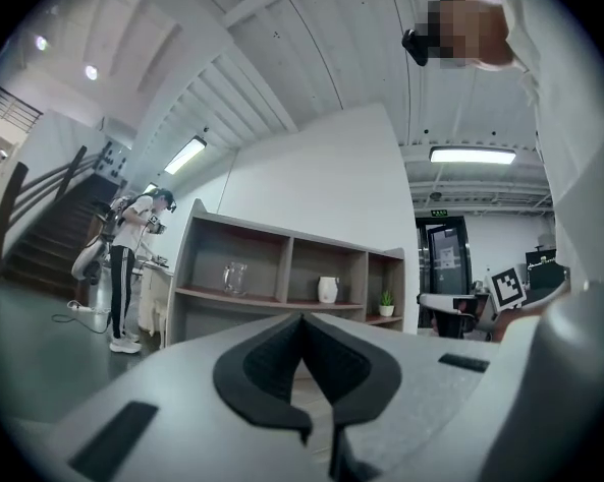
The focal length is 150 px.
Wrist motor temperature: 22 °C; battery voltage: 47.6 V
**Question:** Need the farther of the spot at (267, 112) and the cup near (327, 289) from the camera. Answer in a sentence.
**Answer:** Between the spot at (267, 112) and the cup near (327, 289), the greater distance from the camera belongs to the spot at (267, 112).

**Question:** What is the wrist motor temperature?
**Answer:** 22 °C

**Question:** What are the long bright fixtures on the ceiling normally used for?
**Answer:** They are used to light up the room.

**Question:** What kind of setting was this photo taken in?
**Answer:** It was taken indoors, in a large room with white walls and a staircase.

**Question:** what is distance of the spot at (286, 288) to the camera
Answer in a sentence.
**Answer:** The spot at (286, 288) is at a depth of 0.45 metres.

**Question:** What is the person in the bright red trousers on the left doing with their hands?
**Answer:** The trousers are black with white stripes, not bright red, and the person is holding their hands up in front of them.

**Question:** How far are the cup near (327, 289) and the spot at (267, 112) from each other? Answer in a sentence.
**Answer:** The segment joining the cup near (327, 289) and the spot at (267, 112) has a length of 2.01 metres.

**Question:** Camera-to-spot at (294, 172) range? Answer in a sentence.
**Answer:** Seen from the camera, the spot at (294, 172) lies at a depth of 1.35 metres.

